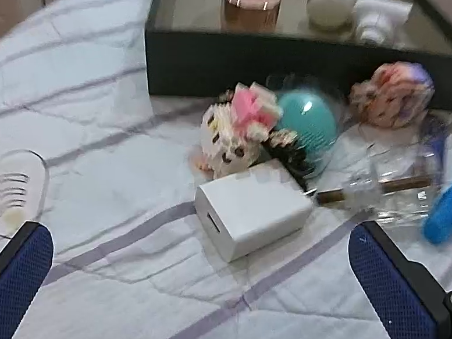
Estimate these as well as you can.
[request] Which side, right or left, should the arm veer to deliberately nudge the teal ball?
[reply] right
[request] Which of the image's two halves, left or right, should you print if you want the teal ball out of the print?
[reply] left
